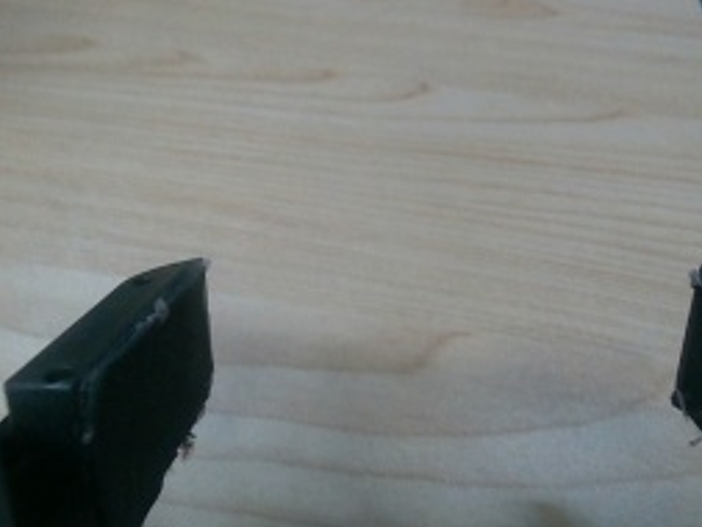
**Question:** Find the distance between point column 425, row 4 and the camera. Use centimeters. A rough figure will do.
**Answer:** 23 centimeters

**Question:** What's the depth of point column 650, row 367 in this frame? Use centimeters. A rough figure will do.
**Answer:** 13 centimeters

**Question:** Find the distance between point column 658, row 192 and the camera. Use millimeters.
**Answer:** 170 millimeters

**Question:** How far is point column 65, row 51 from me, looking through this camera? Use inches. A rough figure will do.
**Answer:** 8 inches

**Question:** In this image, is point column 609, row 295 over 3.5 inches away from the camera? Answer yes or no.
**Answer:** yes

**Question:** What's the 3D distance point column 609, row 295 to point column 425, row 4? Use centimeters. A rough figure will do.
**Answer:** 14 centimeters

